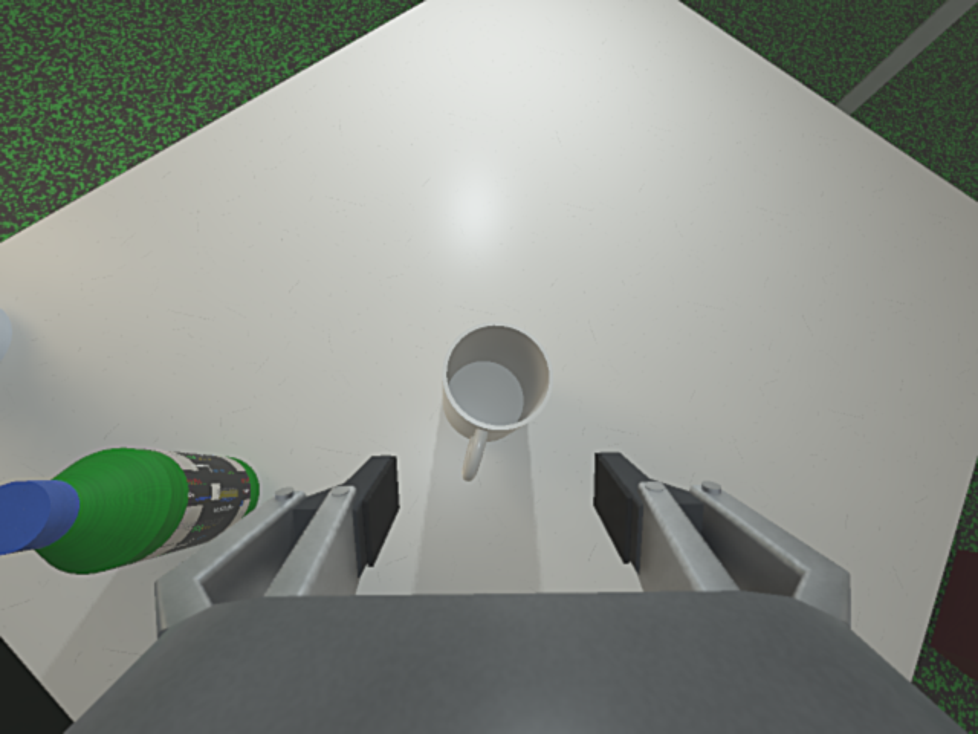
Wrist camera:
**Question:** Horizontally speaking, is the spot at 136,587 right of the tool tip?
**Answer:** nope

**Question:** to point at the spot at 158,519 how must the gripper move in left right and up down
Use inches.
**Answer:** left 7.2 inches; down 2.1 inches

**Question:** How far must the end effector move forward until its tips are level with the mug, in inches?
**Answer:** 8.7 inches

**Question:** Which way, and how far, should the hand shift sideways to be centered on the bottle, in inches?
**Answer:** left 7.5 inches

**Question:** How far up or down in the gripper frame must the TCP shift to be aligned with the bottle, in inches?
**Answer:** down 1.6 inches

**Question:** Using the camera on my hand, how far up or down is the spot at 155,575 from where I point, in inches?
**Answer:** down 5.6 inches

